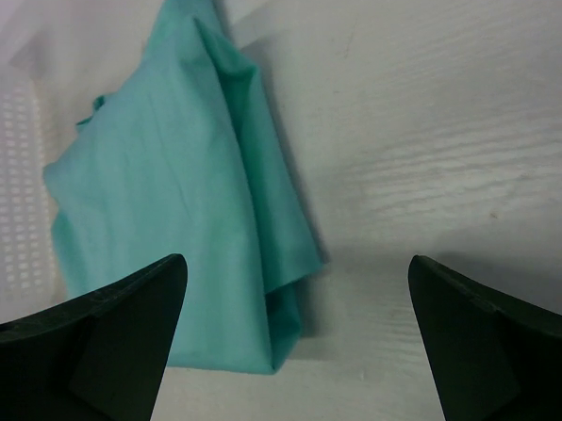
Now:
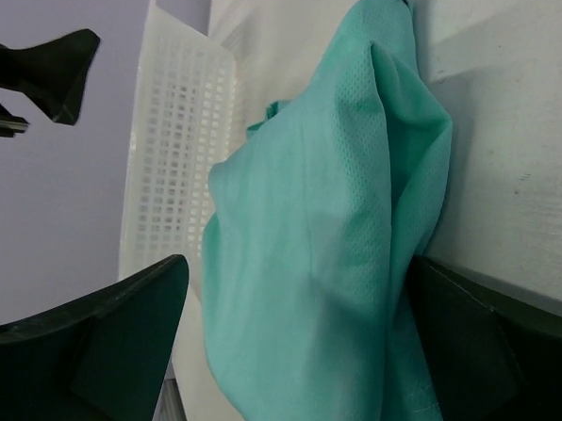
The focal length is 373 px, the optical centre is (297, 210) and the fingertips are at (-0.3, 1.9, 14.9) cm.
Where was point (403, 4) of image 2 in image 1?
out of view
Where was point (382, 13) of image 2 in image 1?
[191, 2]
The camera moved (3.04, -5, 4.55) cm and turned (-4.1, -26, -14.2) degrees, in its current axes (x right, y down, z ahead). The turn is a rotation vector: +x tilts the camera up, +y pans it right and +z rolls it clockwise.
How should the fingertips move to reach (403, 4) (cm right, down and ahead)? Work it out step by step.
Same point in image 1: out of view, so can't triangulate
Depth ~ 15.5 cm
Right of the camera = (x - centre x) * depth / focal length = (403 - 297) * 15.5 / 373 = 4.4 cm
Down from the camera = (y - centre y) * depth / focal length = (4 - 210) * 15.5 / 373 = -8.6 cm
Offset = (right, down, depth) - fingertips = (4.4, -8.6, 15.5) - (-0.3, 1.9, 14.9) = (4.7, -10.5, 0.6) cm
Between the fingers? no
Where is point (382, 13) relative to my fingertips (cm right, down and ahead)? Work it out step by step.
Same point in image 1: (191, 2)
Lens distortion: small
Without the rotation = (191, 2) rotated by (4.1, 26, 14.2) degrees = (422, -36)
Shift in y = -36 - 13 = -49 px
Pixels from centre = -36 - 210 = -246 px
Depth = (focal length * move down - pixels from centre * move ahead) / shift = (373 * (-5) - (-246) * 4.55) / (-49) = (-1865 - (-1119.3)) / (-49) = -745.7 / (-49) = 15.2 cm
Right of the camera = (x - centre x) * depth / focal length = (382 - 297) * 15.2 / 373 = 3.5 cm
Down from the camera = (y - centre y) * depth / focal length = (13 - 210) * 15.2 / 373 = -8.0 cm
Offset = (right, down, depth) - fingertips = (3.5, -8.0, 15.2) - (-0.3, 1.9, 14.9) = (3.8, -9.9, 0.3) cm
Between the fingers? no
